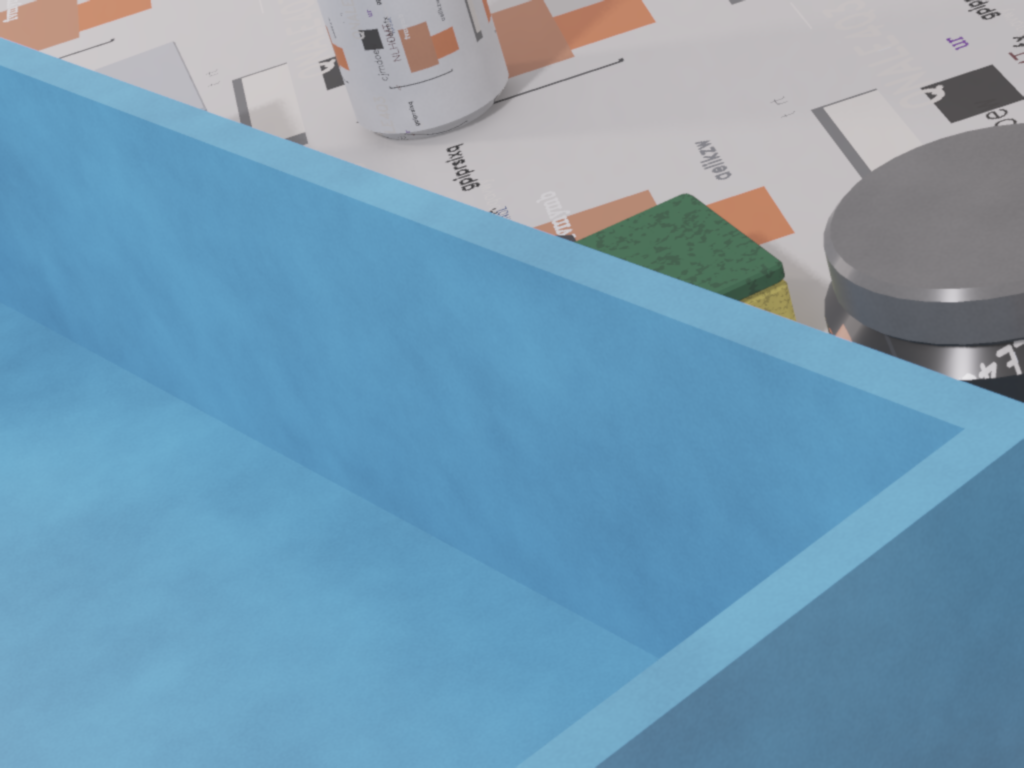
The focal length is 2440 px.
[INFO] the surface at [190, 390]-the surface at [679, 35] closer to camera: surface at [190, 390]
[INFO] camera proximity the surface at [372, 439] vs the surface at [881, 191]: surface at [881, 191]
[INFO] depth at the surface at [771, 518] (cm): 53.9
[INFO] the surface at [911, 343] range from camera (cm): 54.1
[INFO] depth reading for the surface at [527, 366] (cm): 59.4
